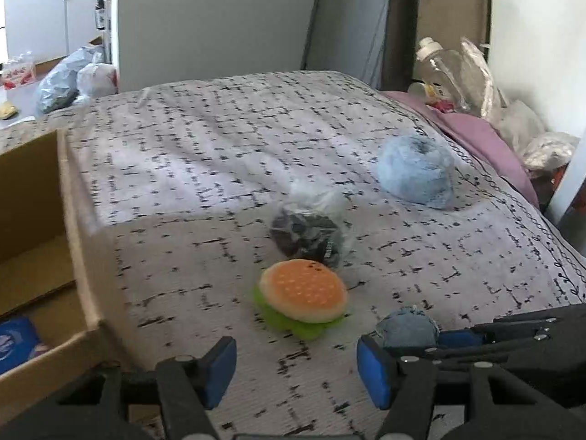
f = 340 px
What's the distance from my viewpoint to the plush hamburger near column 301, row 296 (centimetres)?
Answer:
Roughly 21.8 cm.
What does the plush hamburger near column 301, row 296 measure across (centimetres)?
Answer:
Roughly 6.0 cm.
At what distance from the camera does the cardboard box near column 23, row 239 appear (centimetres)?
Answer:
Roughly 22.5 cm.
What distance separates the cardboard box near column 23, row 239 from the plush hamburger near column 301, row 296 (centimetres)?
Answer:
Roughly 24.7 cm.
